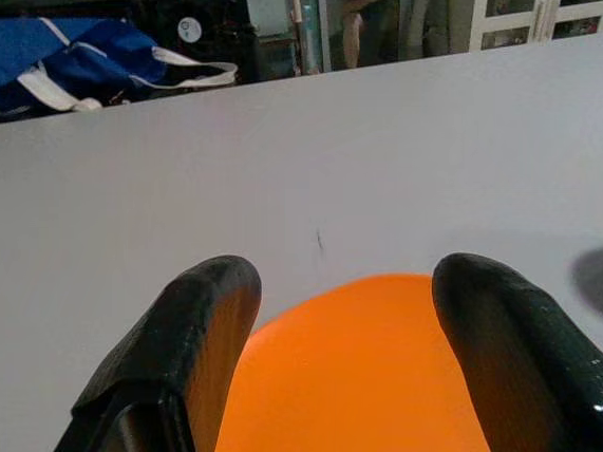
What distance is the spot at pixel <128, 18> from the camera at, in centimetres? 92.2 cm
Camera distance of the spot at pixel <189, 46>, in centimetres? 93.6 cm
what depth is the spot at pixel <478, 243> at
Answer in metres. 0.321 m
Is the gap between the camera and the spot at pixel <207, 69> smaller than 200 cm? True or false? true
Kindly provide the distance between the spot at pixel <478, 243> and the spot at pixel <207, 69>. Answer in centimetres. 66.8 cm
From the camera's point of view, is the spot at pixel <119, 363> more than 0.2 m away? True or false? false
